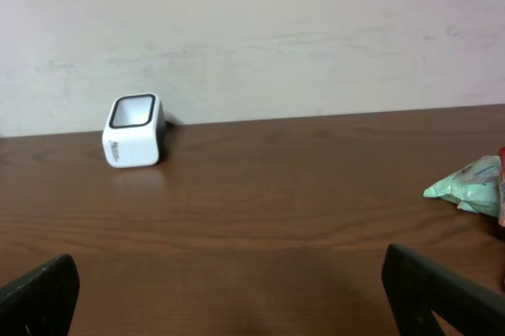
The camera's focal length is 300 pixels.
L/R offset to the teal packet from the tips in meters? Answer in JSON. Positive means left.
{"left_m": -0.268}
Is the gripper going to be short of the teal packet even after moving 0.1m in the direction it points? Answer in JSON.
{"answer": true}
